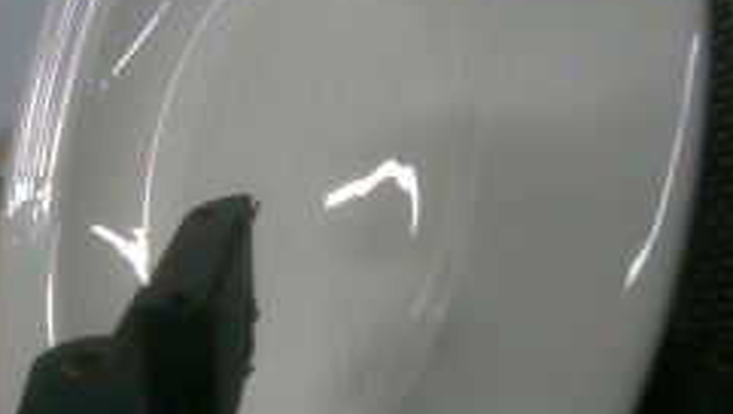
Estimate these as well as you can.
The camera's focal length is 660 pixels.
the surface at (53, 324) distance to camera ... 190 mm.
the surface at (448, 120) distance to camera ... 117 mm.
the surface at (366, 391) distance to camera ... 121 mm.
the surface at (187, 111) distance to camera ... 188 mm.
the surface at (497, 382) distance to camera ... 79 mm.
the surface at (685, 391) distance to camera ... 69 mm.
